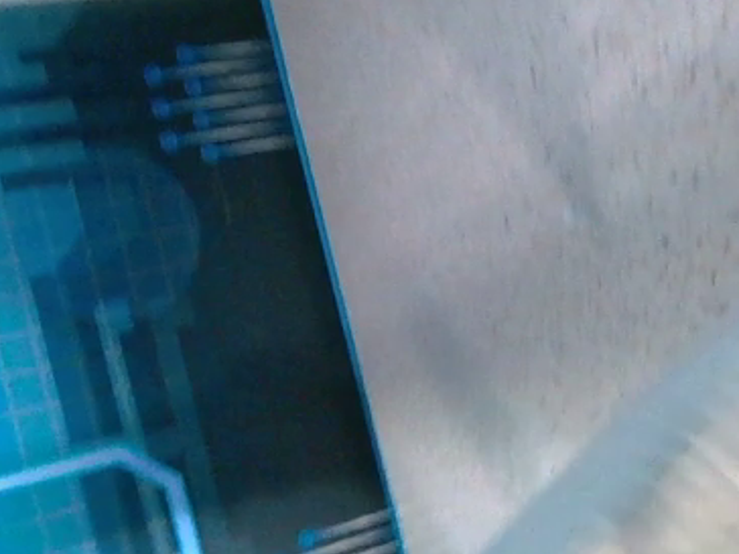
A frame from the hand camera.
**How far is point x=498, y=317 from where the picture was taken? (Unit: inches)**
19.0 in.

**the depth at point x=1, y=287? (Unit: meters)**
0.805 m.

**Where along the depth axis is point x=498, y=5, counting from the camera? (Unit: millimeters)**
413 mm.

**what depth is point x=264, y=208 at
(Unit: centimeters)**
88.8 cm.

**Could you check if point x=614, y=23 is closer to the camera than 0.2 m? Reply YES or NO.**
NO.

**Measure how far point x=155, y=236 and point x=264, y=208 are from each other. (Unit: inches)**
4.7 in.

